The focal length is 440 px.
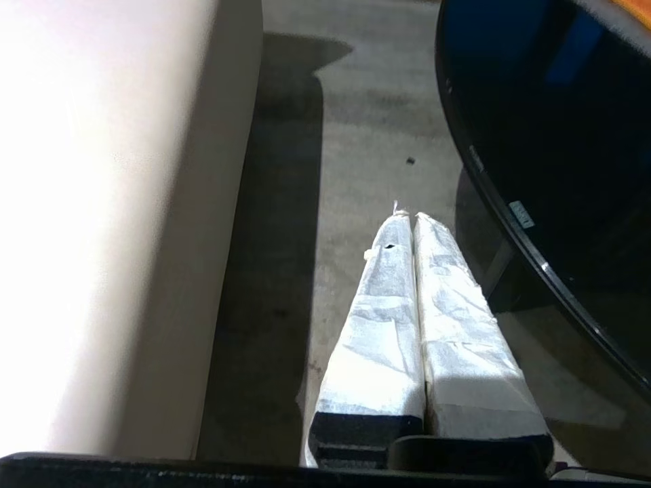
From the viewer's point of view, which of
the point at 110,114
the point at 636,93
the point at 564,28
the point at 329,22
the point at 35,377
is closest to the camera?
the point at 35,377

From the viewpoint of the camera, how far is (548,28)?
1.554 ft

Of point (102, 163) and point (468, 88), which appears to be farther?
point (468, 88)

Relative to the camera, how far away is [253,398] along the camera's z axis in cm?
68.4

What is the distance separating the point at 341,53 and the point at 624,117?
0.829m

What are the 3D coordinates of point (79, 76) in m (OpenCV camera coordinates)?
(-0.203, -0.139, 0.387)

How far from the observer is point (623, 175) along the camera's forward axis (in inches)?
14.48

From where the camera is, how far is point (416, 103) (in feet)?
3.393

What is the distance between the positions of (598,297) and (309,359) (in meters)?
0.492

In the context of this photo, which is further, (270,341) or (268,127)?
(268,127)

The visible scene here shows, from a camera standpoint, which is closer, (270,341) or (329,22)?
(270,341)

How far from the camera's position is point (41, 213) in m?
0.326

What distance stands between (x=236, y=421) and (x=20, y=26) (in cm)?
53.8

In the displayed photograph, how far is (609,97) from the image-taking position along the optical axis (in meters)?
0.420

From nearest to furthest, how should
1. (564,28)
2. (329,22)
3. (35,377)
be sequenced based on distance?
(35,377) < (564,28) < (329,22)

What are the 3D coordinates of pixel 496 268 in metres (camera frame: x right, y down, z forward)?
(0.253, 0.037, 0.626)

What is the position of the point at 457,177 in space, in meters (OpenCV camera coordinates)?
(0.284, -0.141, 0.923)

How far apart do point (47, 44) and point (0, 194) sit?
15.4 cm

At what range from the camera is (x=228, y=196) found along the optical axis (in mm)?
569

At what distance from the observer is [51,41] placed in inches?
15.88

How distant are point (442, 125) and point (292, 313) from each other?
56.9cm

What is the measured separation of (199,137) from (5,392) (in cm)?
25.0

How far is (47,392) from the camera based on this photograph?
0.274 meters
